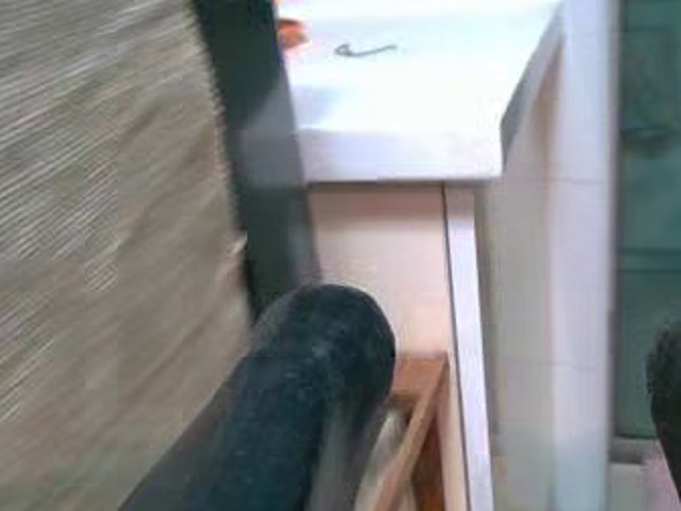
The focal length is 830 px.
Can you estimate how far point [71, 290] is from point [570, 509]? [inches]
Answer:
45 in
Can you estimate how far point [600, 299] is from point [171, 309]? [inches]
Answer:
34 in
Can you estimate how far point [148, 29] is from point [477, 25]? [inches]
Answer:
22 in
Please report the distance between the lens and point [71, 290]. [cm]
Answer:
21 cm
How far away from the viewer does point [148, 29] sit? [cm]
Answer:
25 cm
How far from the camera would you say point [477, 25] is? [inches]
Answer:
30 in
